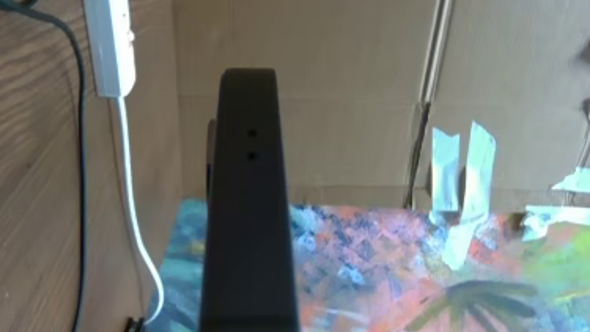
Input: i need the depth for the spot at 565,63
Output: Its depth is about 908 mm.
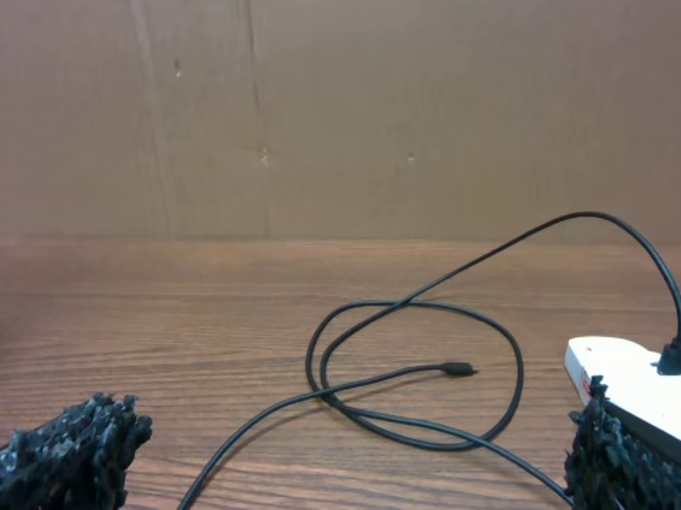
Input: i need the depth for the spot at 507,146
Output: Its depth is about 572 mm.
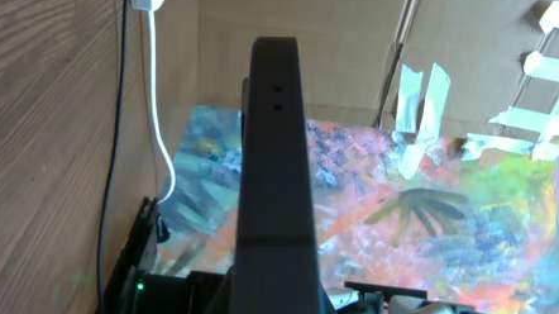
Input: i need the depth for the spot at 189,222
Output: Its depth is about 1195 mm.
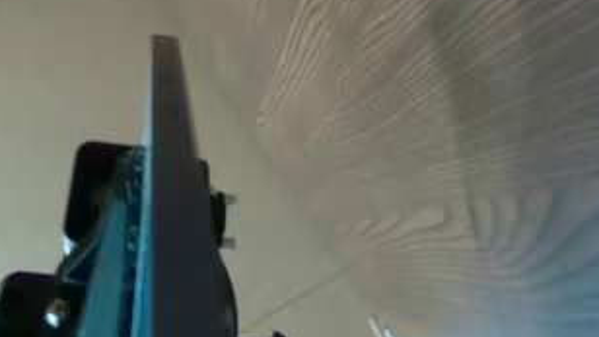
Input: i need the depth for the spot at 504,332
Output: Its depth is about 453 mm.
